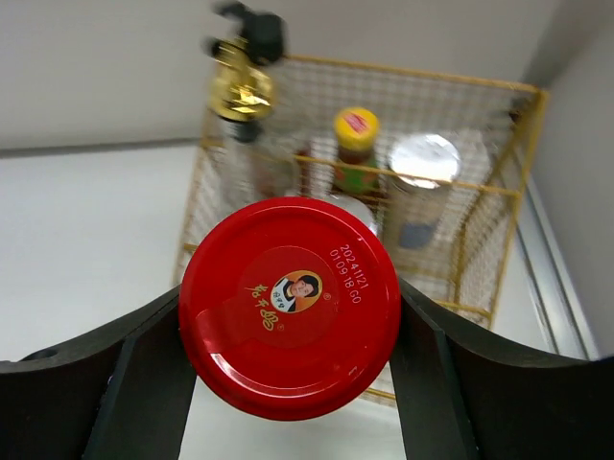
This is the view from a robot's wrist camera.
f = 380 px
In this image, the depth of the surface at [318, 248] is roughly 11.3 centimetres.
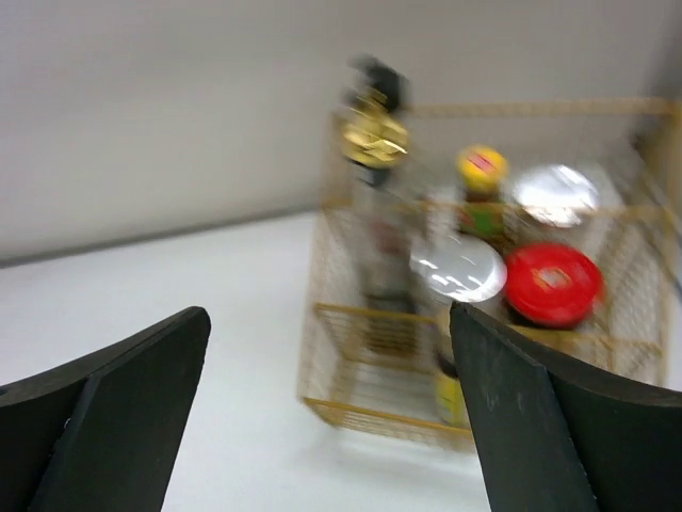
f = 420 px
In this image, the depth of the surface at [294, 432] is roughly 45.8 centimetres.
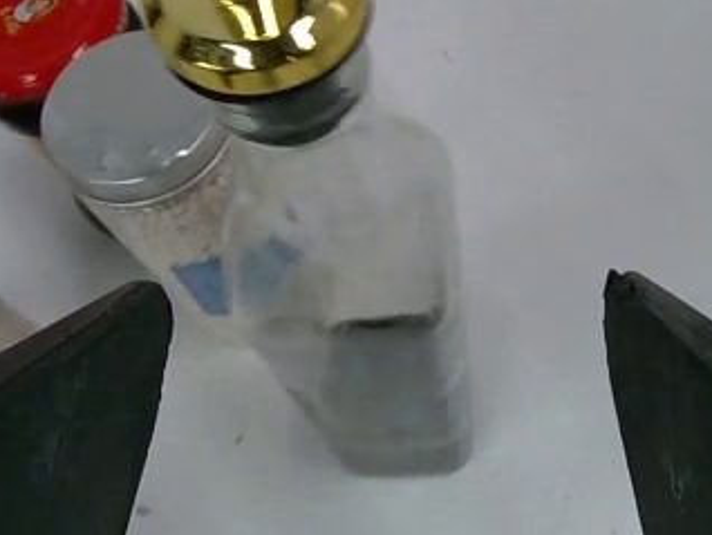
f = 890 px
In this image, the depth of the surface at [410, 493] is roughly 36.0 centimetres.
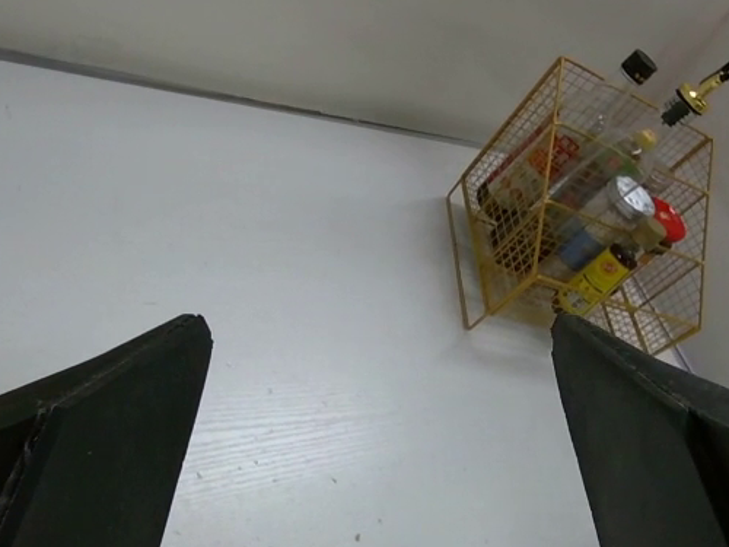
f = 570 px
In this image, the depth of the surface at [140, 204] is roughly 53.5 centimetres.
